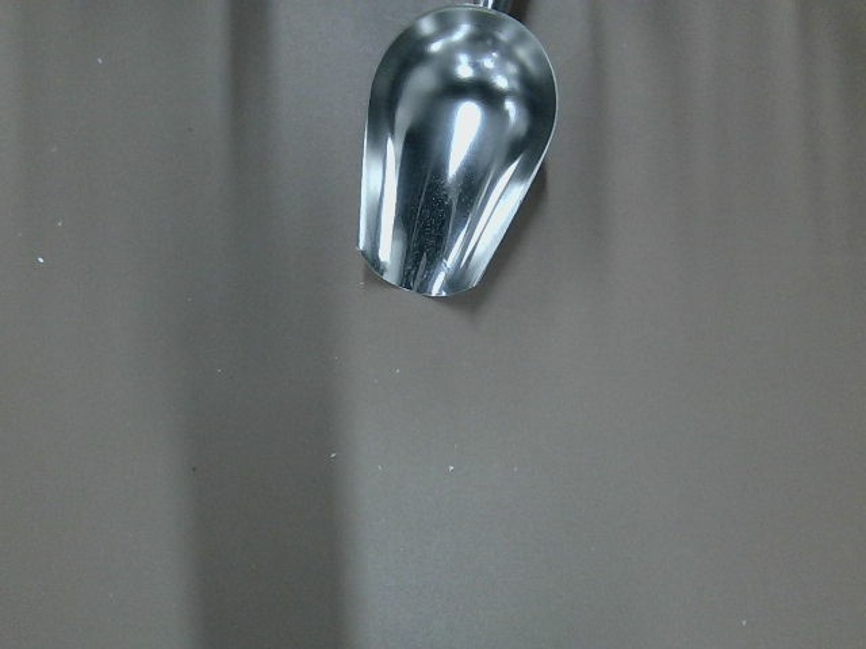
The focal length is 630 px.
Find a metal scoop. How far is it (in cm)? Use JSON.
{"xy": [462, 115], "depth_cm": 32.6}
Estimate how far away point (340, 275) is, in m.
0.354
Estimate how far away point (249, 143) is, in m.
0.354
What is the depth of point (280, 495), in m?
0.354
